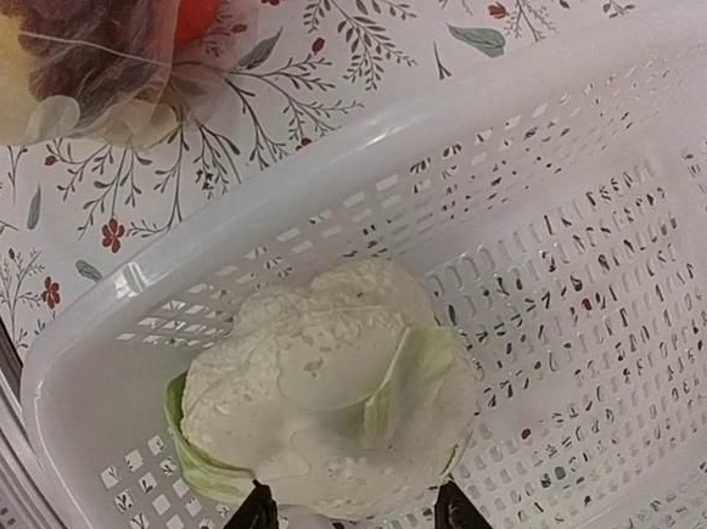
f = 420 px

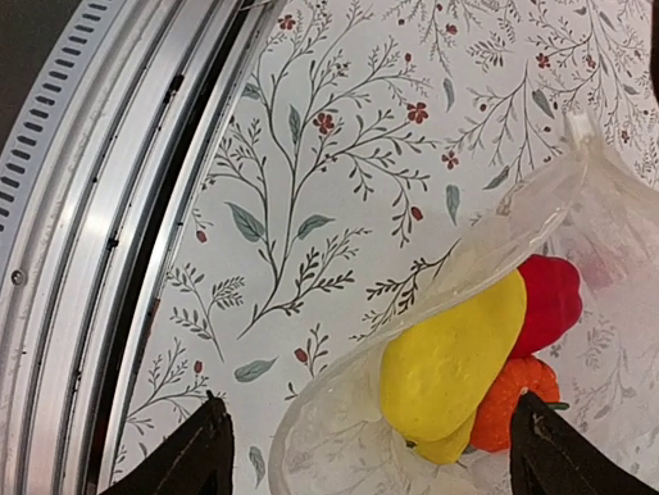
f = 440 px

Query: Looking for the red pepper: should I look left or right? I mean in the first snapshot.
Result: left
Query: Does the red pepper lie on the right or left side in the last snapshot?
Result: right
